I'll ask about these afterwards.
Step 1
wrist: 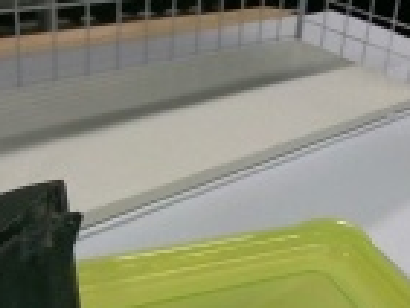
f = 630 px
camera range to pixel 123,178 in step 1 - 0.361 meters.
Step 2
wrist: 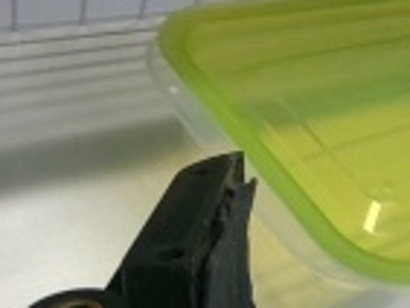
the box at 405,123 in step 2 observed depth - 0.218 meters.
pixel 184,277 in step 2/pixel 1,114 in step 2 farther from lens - Pixel 1,114 in step 2.
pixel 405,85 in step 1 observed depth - 0.539 meters.
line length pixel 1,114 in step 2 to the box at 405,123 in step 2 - 0.136 meters.
